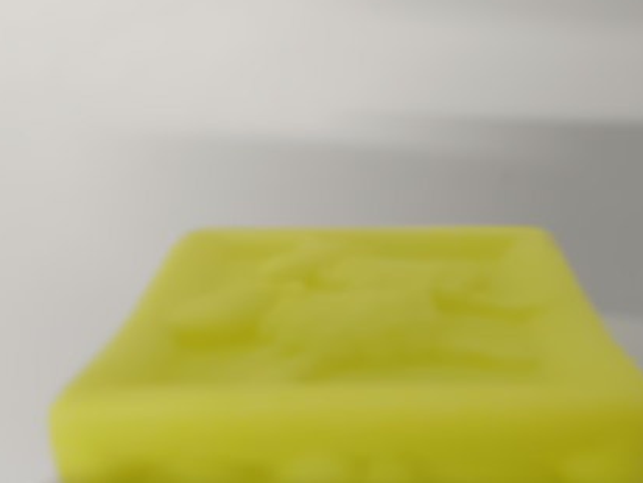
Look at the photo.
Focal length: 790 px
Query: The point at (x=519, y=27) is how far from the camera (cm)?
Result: Close to 20.7 centimetres.
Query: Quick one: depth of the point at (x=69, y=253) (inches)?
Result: The point at (x=69, y=253) sits about 9.3 inches away.
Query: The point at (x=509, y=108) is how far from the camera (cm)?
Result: Roughly 21.3 centimetres from the viewpoint.
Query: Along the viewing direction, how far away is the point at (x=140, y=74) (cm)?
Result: Looks like 22.0 centimetres.
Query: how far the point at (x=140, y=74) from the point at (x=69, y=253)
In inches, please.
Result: About 2.3 inches apart.
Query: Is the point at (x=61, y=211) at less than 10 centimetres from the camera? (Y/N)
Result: N
